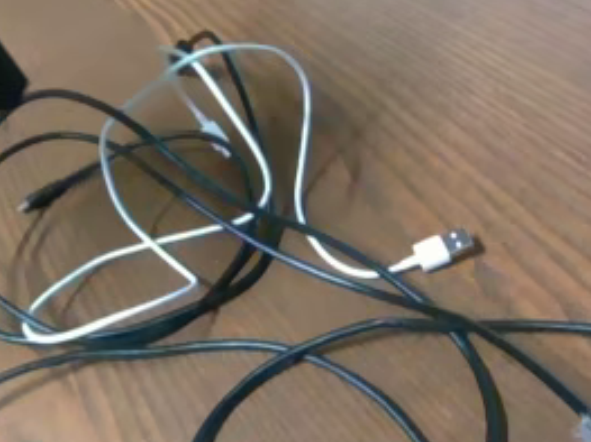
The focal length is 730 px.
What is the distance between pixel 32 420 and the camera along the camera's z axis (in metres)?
0.34

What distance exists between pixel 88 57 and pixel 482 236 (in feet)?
1.15

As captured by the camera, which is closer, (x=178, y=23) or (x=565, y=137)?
(x=565, y=137)

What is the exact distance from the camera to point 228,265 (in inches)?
15.16

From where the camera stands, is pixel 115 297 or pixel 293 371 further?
pixel 115 297

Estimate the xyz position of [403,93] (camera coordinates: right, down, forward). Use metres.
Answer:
(0.063, -0.076, 0.453)

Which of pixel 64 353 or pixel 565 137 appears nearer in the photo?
pixel 64 353

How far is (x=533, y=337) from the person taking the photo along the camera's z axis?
0.32 m

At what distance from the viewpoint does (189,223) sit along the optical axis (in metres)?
0.41

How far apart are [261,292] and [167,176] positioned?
0.12 m

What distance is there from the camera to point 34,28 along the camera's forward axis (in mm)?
625

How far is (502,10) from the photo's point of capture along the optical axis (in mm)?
489

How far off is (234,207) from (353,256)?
82mm

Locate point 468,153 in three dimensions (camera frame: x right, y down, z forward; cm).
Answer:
(9.1, -3.5, 40.5)

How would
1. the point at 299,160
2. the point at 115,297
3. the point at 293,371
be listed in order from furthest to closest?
the point at 299,160 → the point at 115,297 → the point at 293,371

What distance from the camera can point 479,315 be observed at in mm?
333

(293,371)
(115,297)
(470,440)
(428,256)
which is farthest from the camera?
(115,297)

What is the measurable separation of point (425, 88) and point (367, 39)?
0.07 m

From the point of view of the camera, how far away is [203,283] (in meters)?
0.38

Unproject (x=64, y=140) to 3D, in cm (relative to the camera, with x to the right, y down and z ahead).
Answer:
(-16.1, -5.6, 49.7)

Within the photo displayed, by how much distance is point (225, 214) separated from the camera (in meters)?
0.41

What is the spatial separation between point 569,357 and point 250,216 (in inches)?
6.94

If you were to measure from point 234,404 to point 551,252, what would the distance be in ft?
0.53
